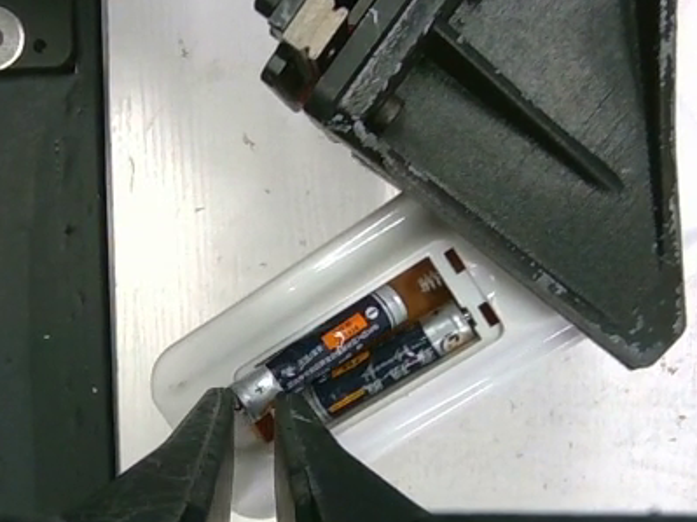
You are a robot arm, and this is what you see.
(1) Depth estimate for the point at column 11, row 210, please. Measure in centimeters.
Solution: 31.5 centimetres
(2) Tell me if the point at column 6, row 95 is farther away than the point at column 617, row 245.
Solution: yes
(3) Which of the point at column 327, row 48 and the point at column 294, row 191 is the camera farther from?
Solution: the point at column 294, row 191
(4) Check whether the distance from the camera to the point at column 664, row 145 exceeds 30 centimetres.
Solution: no
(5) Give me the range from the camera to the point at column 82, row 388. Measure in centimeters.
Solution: 31.7 centimetres
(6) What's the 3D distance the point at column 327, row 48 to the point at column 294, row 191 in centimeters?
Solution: 21.1 centimetres
